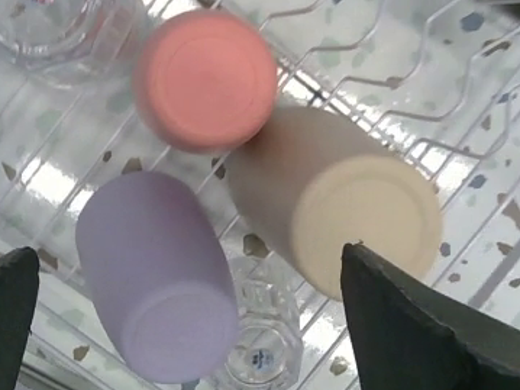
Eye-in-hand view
Told to pick the object farther right in the photo, which should the robot choose: the tall beige cup near (338, 196) or the lavender cup near (157, 274)?
the tall beige cup

If a scanner bar swept this photo starting at its right side, which would it pass over sooner, the lavender cup near (157, 274) or the tall beige cup near (338, 196)?
the tall beige cup

